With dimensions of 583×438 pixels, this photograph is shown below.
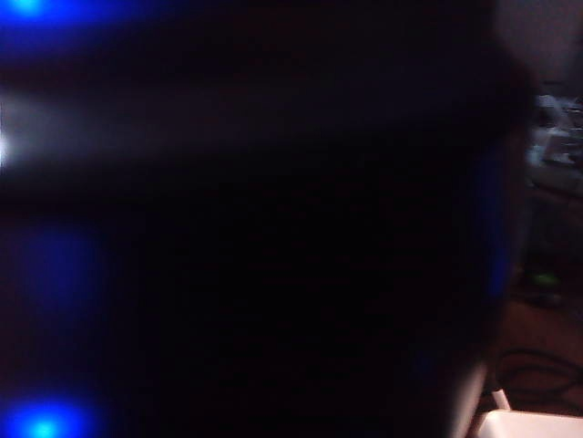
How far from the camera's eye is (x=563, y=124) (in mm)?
656

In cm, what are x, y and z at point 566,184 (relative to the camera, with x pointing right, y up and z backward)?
(40.4, 4.9, -62.4)

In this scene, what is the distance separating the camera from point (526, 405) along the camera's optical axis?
12.05 inches

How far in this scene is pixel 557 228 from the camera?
1.559 ft

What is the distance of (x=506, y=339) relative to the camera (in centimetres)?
36.2

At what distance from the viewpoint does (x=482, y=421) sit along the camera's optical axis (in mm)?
275

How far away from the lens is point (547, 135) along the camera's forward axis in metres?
0.649

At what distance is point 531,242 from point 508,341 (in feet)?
0.446

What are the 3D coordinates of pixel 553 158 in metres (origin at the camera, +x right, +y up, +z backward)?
(0.406, 0.094, -0.658)

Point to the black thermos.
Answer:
(273, 274)

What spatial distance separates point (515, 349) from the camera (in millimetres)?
354

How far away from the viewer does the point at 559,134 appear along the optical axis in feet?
2.117
